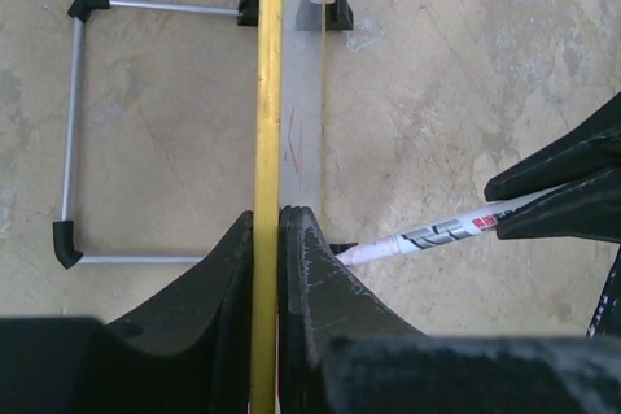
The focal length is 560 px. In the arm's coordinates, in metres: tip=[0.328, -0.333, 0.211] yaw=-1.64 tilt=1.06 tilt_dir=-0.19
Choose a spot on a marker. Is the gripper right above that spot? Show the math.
Marker: pixel (472, 223)
Spot straight below the gripper: (222, 228)
Offset right in the picture ≈ 0.086 m
Offset up in the picture ≈ 0.000 m
Picture right, in the arm's axes = (cos(yaw), sin(yaw)) = (cos(-1.64), sin(-1.64)) = (-0.069, -0.998)
Picture up, in the arm's axes = (-sin(yaw), cos(yaw)) = (0.998, -0.069)
Move = offset right * picture right + offset up * picture up = 0.086 * (-0.069, -0.998) + 0.000 * (0.998, -0.069) = (-0.006, -0.086) m
New position = tip + move = (0.328, -0.333) + (-0.006, -0.086) = (0.322, -0.419) m
Distance to move = sqrt((-0.006)^2 + (-0.086)^2) = 0.086 m
Lined up (within 0.02 m)? 0.086 >= 0.02, so no
